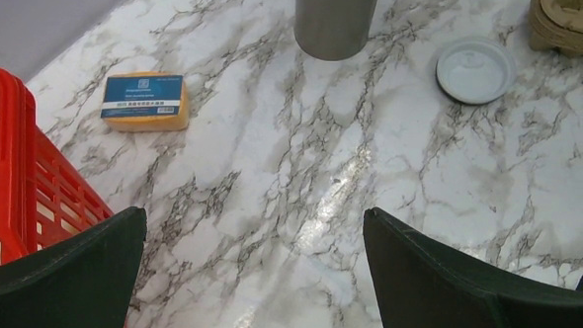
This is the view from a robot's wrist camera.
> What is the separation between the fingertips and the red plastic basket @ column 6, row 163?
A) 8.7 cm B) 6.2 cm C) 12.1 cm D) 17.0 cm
D
